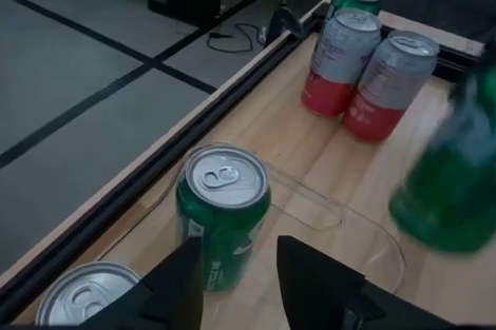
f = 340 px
1. How far must I push the gripper forward so the fingertips line up with the green soda can at <471, 185>?
approx. 88 mm
2. Which way is the red can at <348, 40>, left or right of the gripper jaws?
right
3. how much distance between gripper fingers and the black frame rail at <14, 296>
approx. 241 mm
4. To grab the green soda can at <471, 185>, do I steer left or right?
right
5. How much more must the gripper move forward for its fingers to be level with the red can at <348, 40>?
approx. 325 mm
